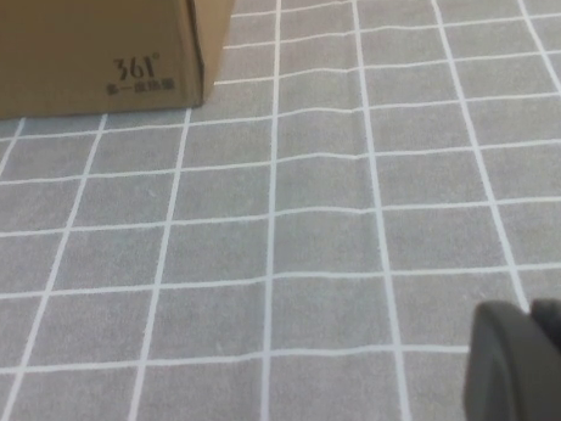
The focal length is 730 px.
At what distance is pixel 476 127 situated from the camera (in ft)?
1.191

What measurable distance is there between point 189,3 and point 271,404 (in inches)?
7.98

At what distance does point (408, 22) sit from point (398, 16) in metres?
0.010

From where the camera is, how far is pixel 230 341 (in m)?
0.279

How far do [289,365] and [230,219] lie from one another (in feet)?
0.279

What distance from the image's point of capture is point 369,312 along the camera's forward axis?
0.931 feet

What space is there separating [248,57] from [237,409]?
23.9cm

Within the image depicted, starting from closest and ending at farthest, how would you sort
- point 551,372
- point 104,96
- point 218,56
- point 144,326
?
point 551,372 < point 144,326 < point 104,96 < point 218,56

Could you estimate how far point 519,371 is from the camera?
0.096 metres

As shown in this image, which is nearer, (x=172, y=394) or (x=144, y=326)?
(x=172, y=394)

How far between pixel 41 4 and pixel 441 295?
9.25 inches

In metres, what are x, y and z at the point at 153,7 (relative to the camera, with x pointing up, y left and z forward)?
(0.099, 0.062, 0.357)

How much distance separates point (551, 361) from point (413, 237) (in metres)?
0.214

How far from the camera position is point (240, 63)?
43.0 cm

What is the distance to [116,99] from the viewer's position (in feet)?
1.299

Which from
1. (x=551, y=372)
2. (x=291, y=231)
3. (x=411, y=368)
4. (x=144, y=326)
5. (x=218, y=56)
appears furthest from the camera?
(x=218, y=56)

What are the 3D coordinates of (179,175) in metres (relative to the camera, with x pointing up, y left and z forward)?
(0.017, 0.050, 0.357)

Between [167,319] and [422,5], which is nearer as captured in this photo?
[167,319]

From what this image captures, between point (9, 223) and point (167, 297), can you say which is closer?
point (167, 297)

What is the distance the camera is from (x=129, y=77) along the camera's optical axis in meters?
0.386

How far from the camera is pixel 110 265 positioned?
316 mm

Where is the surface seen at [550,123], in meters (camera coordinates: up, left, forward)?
(0.041, -0.128, 0.359)

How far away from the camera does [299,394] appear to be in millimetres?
259
